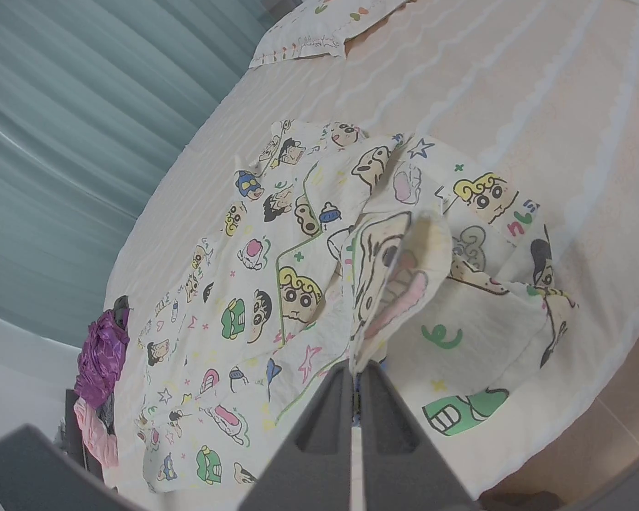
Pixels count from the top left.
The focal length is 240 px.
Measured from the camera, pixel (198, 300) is 32.6 centimetres away.
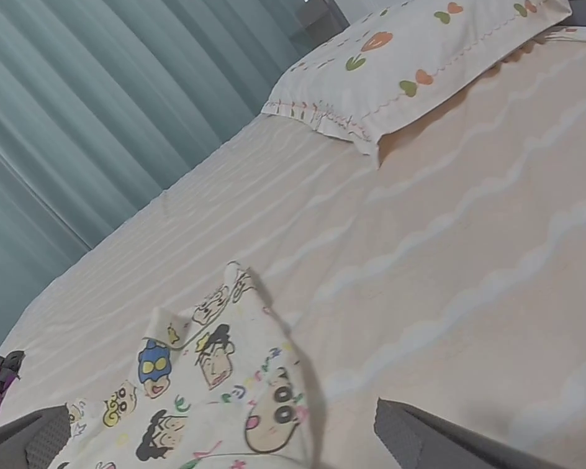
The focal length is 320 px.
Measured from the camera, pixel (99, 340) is 43.4 centimetres away.
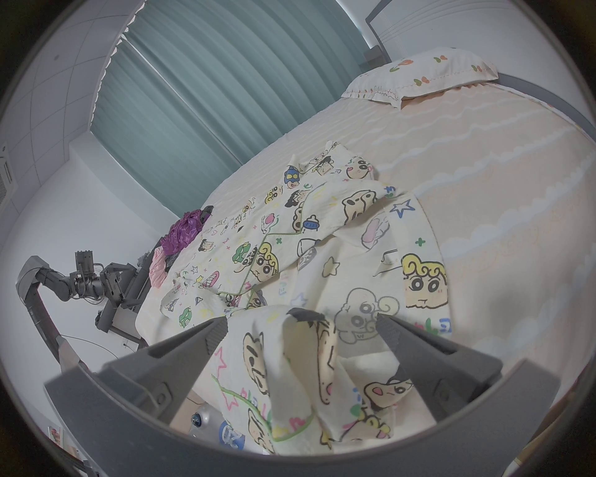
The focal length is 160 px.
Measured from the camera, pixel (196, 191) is 191.1 centimetres away.
